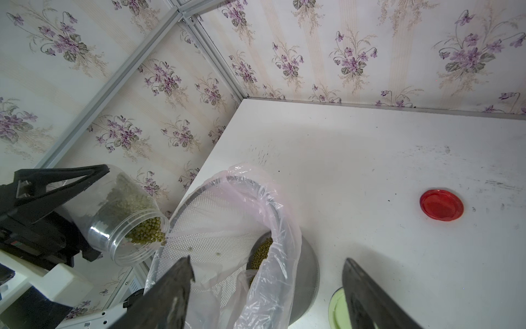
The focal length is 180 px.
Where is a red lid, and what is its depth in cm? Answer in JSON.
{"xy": [441, 204], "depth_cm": 38.2}
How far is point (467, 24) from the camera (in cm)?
36.0
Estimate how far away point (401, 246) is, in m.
0.381
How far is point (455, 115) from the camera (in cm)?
45.3
